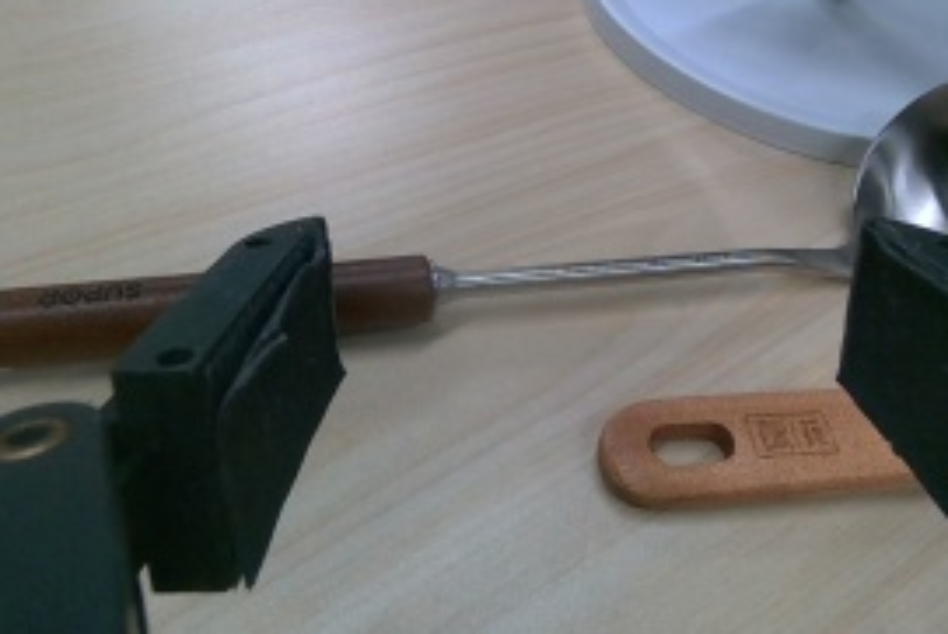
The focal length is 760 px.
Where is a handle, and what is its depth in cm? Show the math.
Position in the image: (799, 443)
Endpoints: (751, 392), (759, 500)
Apparent size = sqrt((759 - 751)^2 + (500 - 392)^2) = 108 px
True size: about 2.5 cm
Distance from the camera = focal length * true size / apparent size = 760 * 2.5 / 108 = 17.6 cm
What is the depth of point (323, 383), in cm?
9.2
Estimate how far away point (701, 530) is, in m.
0.166
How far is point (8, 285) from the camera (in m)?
0.192
